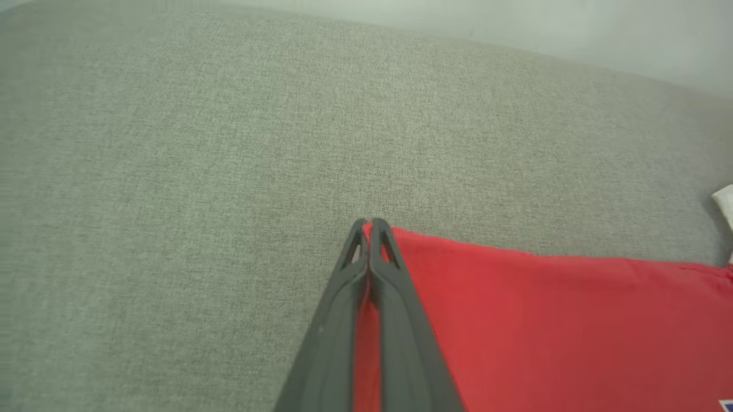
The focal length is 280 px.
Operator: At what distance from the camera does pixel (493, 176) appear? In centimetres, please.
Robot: 16.5 cm.
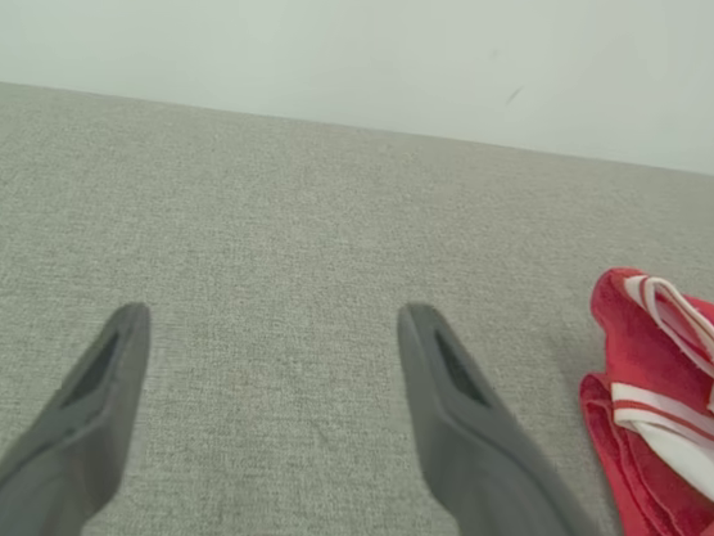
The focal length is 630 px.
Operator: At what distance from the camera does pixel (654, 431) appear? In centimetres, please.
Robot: 22.6 cm.
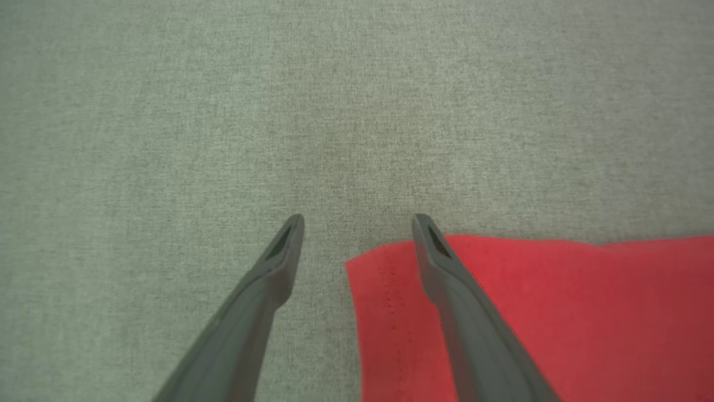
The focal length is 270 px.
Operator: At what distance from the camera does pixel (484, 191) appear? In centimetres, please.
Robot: 10.7 cm.
